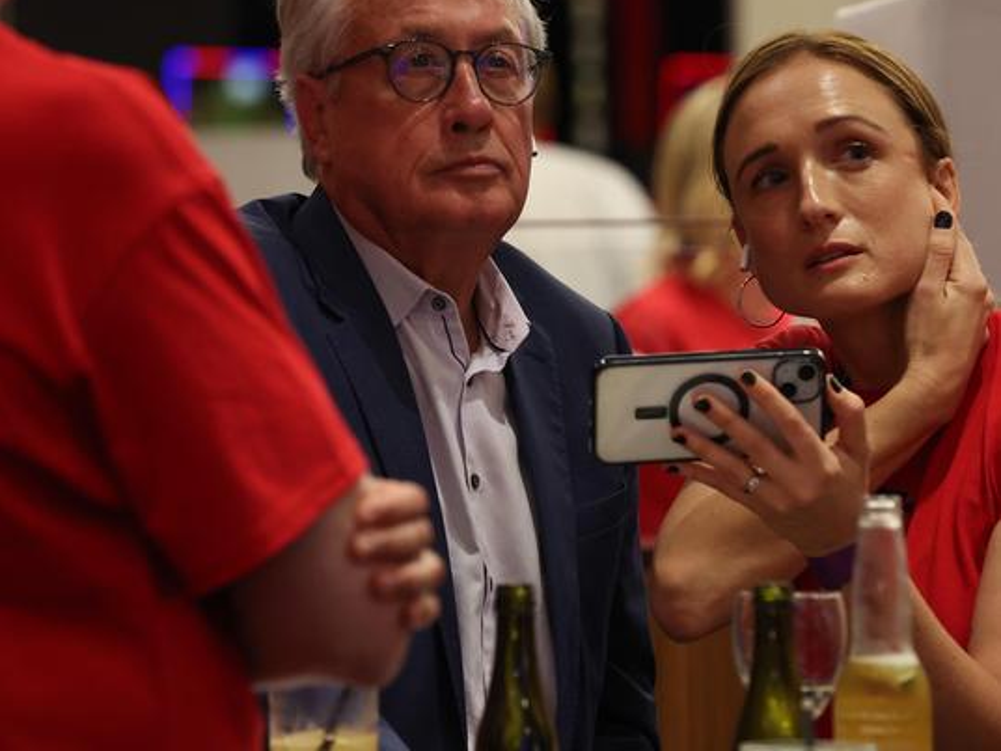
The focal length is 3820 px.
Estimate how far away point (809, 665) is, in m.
2.327
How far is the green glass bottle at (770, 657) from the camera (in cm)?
233.4
